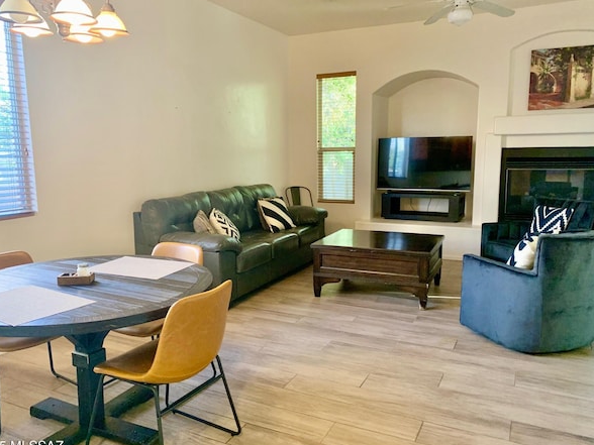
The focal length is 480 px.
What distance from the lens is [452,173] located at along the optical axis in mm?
6161

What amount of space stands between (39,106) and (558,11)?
527 cm

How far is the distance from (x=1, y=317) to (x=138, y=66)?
9.94ft

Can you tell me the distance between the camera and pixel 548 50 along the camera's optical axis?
216 inches

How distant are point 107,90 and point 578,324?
12.8 ft

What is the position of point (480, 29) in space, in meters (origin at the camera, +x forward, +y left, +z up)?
(5.67, -2.14, 2.26)

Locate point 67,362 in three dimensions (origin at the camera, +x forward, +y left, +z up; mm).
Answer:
(3075, 1489, -909)

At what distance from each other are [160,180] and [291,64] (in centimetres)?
312

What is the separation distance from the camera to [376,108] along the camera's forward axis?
646cm

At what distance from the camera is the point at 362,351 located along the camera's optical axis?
3.26 metres

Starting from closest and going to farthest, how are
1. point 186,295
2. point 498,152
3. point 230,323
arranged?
point 186,295, point 230,323, point 498,152

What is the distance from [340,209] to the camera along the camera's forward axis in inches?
266

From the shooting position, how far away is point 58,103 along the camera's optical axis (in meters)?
3.52

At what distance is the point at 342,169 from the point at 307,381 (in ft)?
14.0

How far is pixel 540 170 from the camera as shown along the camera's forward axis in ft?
18.6

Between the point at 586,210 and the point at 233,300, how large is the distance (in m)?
3.15

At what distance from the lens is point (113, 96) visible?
157 inches

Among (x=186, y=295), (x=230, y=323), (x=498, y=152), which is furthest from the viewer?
(x=498, y=152)

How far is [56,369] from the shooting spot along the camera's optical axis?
2.98 meters

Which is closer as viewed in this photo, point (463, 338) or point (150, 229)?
point (463, 338)

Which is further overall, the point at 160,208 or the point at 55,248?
the point at 160,208

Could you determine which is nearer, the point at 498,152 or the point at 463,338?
the point at 463,338

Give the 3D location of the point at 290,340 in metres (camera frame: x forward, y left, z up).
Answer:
(3.45, 0.05, -0.85)
